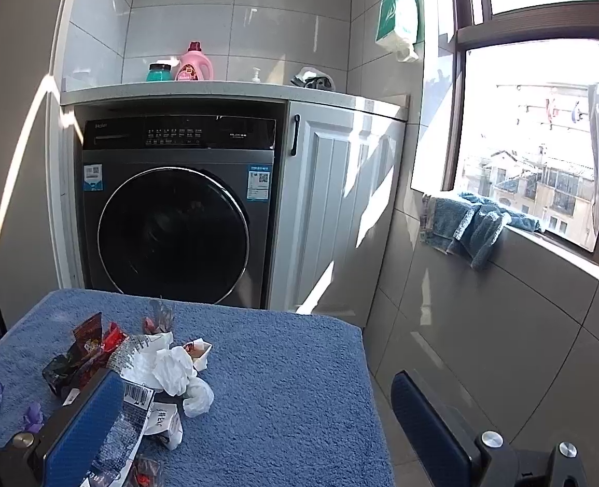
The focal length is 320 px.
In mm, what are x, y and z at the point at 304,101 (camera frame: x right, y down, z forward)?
(24, -431, 906)

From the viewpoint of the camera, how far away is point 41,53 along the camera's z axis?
0.570 metres

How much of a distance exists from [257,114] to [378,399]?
1.017 metres

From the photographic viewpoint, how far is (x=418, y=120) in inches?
36.74

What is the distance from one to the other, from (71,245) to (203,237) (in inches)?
18.25

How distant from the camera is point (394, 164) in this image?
3.406ft

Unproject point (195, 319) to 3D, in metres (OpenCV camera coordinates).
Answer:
(-0.173, 0.125, 0.502)

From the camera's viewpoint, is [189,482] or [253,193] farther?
[253,193]

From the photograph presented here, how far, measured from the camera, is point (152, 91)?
788 millimetres

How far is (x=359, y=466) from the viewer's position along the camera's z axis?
0.275 meters

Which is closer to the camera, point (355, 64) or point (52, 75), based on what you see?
point (52, 75)

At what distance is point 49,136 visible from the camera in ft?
2.207

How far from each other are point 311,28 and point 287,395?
164.3 cm

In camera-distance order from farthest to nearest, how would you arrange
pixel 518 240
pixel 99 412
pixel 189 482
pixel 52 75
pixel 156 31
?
pixel 156 31, pixel 52 75, pixel 518 240, pixel 189 482, pixel 99 412

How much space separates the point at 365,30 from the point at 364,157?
765 millimetres

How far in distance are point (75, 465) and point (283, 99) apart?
975 mm

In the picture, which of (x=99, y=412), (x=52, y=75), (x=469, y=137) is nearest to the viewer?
(x=99, y=412)

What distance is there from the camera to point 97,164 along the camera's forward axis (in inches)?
31.28

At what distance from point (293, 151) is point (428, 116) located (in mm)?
458

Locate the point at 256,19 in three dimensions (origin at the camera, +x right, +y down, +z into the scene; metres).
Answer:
(-0.165, -1.126, 1.299)

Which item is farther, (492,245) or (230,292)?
(230,292)

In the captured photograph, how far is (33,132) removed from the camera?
0.645m

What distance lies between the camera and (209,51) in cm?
130.3
